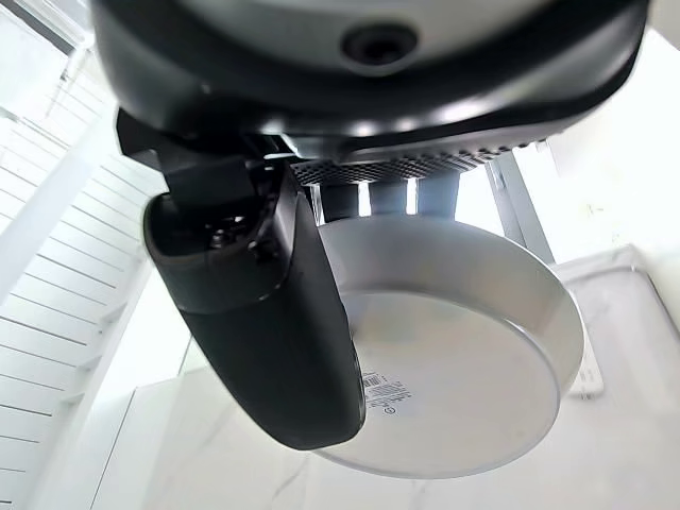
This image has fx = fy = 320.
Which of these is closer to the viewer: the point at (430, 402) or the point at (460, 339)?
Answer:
point at (460, 339)
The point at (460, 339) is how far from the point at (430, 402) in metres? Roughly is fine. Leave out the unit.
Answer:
0.05
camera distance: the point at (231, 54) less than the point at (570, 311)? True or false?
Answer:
true
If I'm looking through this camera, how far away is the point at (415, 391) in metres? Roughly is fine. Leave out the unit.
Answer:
0.15
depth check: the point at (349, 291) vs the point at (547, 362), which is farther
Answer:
point at (547, 362)
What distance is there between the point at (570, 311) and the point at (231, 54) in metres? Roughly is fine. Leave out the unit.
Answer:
0.15
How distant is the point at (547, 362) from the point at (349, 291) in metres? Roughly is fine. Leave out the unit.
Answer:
0.09
